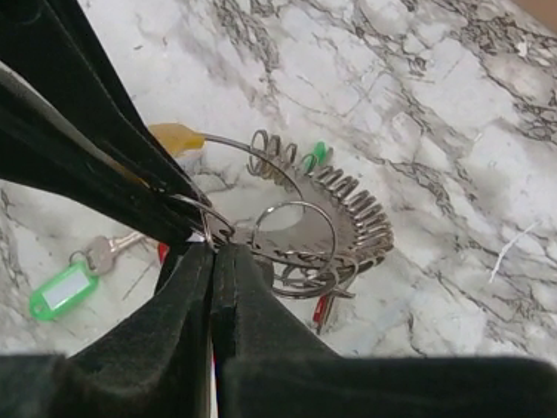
> How far is the green-tagged key @ 62,292 away from the point at 550,245?
I'd say 0.289 metres.
> How much more remote from the camera is the green-tagged key @ 62,292 than the point at 550,245?
About 0.048 metres further away.
> What distance is the point at 33,169 from the camera at?
It's roughly 0.124 metres from the lens.
> Please report the distance between the lens and the point at 529,157.
0.328 metres from the camera.
